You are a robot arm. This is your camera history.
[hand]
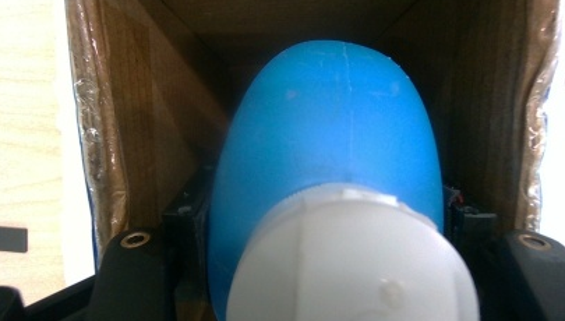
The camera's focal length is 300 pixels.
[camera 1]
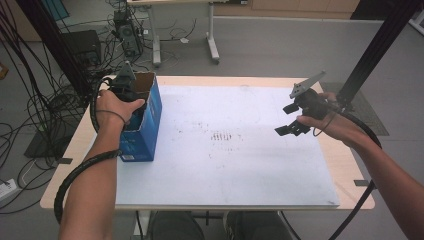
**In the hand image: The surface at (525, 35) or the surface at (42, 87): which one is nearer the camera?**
surface at (525, 35)

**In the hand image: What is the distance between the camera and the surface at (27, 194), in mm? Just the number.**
254

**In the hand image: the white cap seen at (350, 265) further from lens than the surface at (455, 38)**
No

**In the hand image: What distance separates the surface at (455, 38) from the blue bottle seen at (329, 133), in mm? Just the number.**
42

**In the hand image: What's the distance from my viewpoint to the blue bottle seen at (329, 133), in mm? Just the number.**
70

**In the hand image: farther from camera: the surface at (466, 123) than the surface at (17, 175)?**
No

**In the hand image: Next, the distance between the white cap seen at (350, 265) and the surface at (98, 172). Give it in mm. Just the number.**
53

